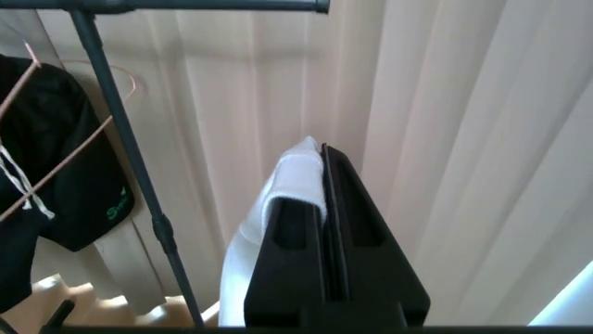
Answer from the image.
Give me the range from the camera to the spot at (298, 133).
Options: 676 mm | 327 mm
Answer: 676 mm
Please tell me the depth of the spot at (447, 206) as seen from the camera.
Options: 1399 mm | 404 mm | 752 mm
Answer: 752 mm
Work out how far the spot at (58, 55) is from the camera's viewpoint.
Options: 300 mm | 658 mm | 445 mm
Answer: 658 mm
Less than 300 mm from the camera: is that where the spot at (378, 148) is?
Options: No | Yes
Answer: No
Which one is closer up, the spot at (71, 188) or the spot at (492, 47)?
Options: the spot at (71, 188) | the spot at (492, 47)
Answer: the spot at (492, 47)
